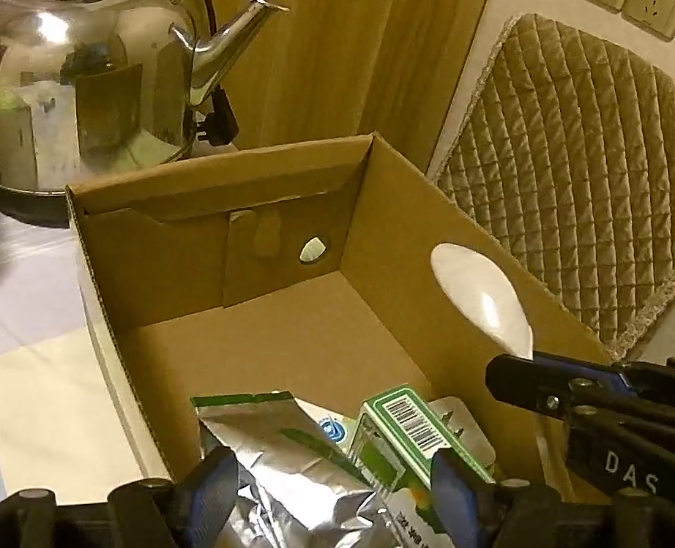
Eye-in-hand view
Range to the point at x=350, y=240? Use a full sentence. The estimated depth of the point at x=350, y=240 from the camera is 42.6cm.
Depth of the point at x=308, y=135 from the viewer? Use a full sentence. The point at x=308, y=135 has a depth from the camera of 75.2cm.
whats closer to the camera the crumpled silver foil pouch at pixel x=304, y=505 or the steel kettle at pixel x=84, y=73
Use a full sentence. Of the crumpled silver foil pouch at pixel x=304, y=505 and the steel kettle at pixel x=84, y=73, nearest the camera position is the crumpled silver foil pouch.
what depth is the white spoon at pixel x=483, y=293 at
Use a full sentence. The camera depth at the white spoon at pixel x=483, y=293 is 22.0cm.
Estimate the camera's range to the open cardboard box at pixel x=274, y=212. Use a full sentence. Relative to the camera, the open cardboard box at pixel x=274, y=212 sits at a depth of 36.0cm.
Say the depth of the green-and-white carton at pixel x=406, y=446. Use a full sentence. From the look of it, the green-and-white carton at pixel x=406, y=446 is 24.3cm from the camera.
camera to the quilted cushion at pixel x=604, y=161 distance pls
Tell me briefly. The depth of the quilted cushion at pixel x=604, y=161 is 63.3cm.
